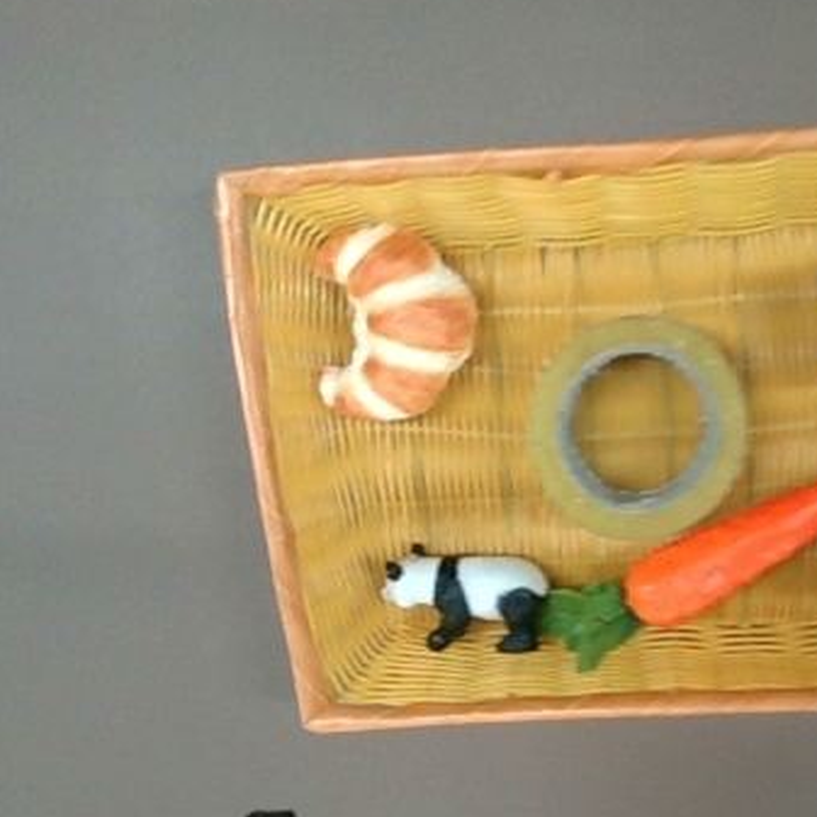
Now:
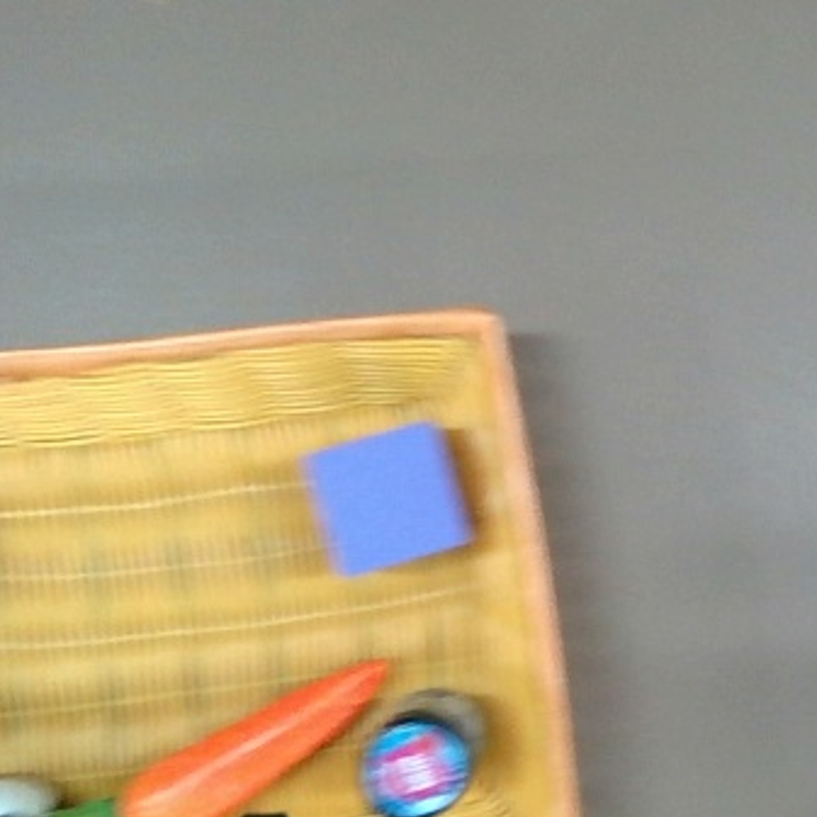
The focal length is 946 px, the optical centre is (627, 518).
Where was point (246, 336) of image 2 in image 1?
[795, 138]
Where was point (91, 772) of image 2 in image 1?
[576, 558]
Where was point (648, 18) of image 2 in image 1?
out of view
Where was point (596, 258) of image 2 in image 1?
out of view
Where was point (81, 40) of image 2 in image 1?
out of view
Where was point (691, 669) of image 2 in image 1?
out of view
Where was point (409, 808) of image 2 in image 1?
out of view
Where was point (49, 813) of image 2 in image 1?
[550, 591]
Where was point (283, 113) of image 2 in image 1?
out of view
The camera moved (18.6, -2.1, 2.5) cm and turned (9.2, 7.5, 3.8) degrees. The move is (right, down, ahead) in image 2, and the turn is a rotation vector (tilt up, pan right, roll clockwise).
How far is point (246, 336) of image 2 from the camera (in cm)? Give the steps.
Same point in image 1: (795, 138)
Lens distortion: small
Without the rotation = (795, 138) rotated by (-9.2, -7.5, -3.8) degrees = (645, 303)
Parallax in x = 645 - 246 = 399 px
Pixels from centre = 645 - 627 = 18 px
Depth = (focal length × move right - pixels from centre × move ahead) / parallax = (946 × 18.6 - 18 × 2.5) / 399 = (17595.6 - 45) / 399 = 17550.6 / 399 = 44.0 cm
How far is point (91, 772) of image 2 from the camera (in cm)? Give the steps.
Same point in image 1: (576, 558)
Lens distortion: small
Without the rotation = (576, 558) rotated by (-9.2, -7.5, -3.8) degrees = (456, 722)
Parallax in x = 456 - 91 = 365 px
Pixels from centre = 456 - 627 = -171 px
Depth = (focal length × move right - pixels from centre × move ahead) / parallax = (946 × 18.6 - (-171) × 2.5) / 365 = (17595.6 - (-427.5)) / 365 = 18023.1 / 365 = 49.4 cm
